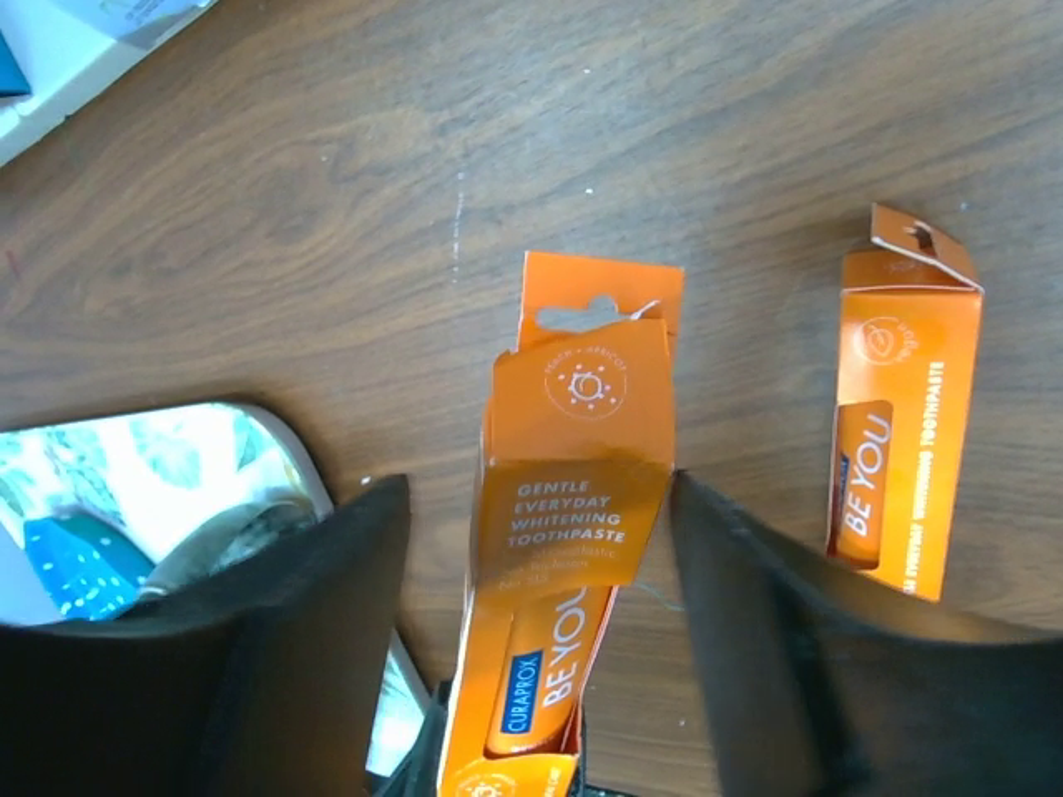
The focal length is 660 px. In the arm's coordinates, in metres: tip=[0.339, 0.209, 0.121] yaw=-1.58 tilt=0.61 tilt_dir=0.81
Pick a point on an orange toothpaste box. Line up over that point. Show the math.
Orange toothpaste box: pixel (909, 291)
Where the gripper would land: (538, 487)
Gap right in the picture: about 0.068 m
Gap up in the picture: about 0.036 m
Picture right, in the arm's axes = (cos(yaw), sin(yaw)) = (cos(-1.58), sin(-1.58)) = (-0.009, -1.000)
Picture up, in the arm's axes = (-sin(yaw), cos(yaw)) = (1.000, -0.009)
Move = gap right * picture right + gap up * picture up = 0.068 * (-0.009, -1.000) + 0.036 * (1.000, -0.009) = (0.035, -0.068) m
New position = tip + move = (0.339, 0.209) + (0.035, -0.068) = (0.374, 0.141) m
Length of the move = sqrt(0.035^2 + (-0.068)^2) = 0.076 m
Lined up before the move (within 0.02 m)? 0.076 >= 0.02, so no
